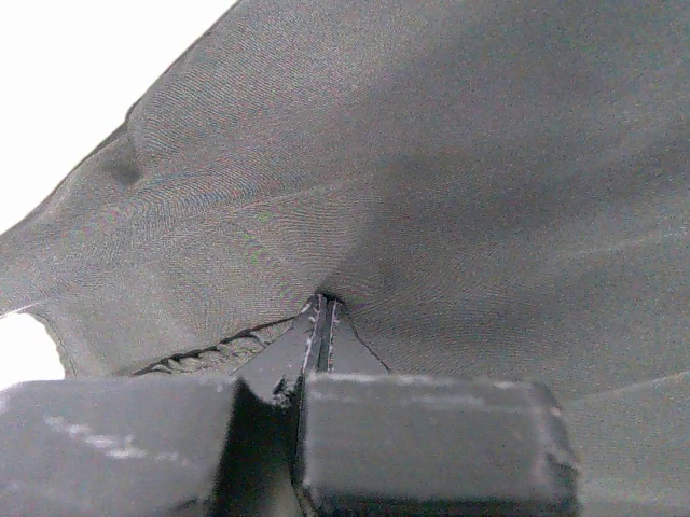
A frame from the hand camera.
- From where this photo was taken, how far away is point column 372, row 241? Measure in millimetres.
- Approximately 138 mm
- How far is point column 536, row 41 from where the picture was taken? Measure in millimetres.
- Approximately 107 mm
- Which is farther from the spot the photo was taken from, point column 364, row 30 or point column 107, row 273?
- Point column 107, row 273
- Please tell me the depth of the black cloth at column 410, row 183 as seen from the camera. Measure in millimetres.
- Approximately 130 mm
